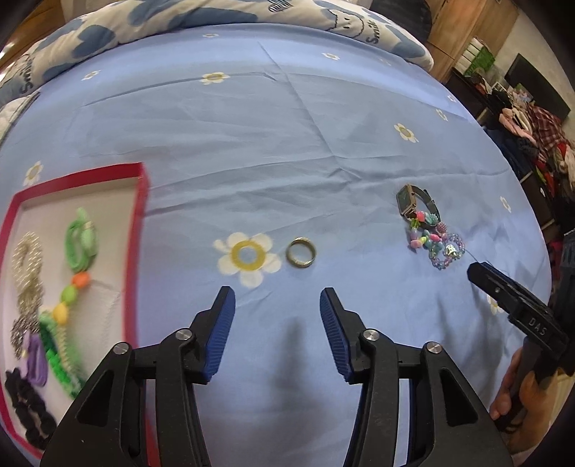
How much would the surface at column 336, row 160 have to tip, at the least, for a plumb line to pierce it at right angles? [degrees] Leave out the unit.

0

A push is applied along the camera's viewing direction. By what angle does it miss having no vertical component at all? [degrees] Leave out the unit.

62

